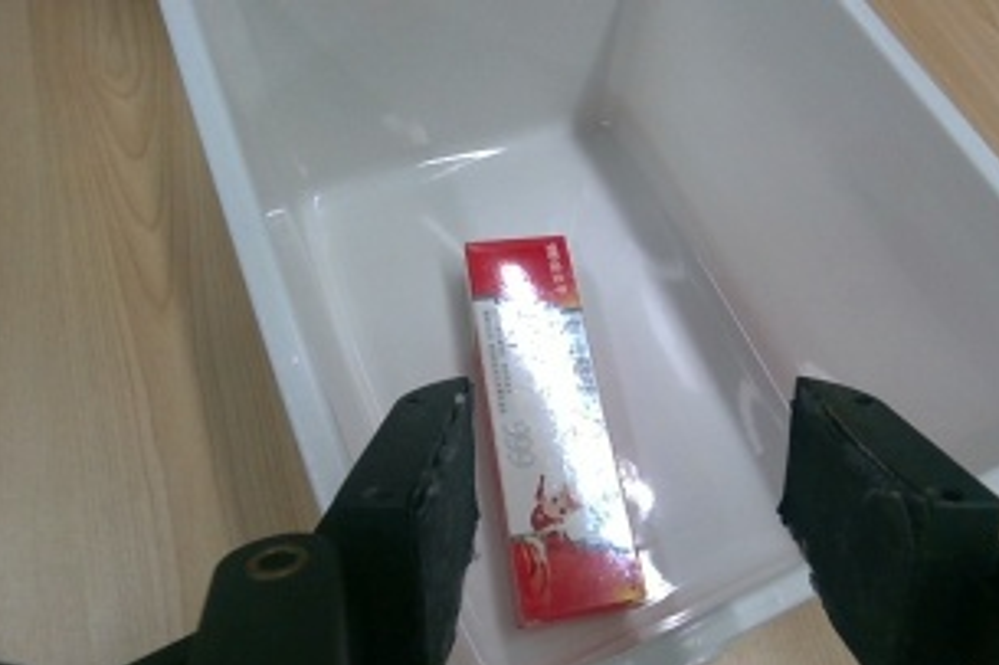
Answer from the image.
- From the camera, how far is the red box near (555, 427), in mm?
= 249
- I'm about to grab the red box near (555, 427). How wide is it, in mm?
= 40
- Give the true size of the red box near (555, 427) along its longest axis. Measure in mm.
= 143
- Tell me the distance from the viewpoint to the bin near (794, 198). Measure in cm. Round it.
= 25
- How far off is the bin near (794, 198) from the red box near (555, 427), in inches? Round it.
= 5
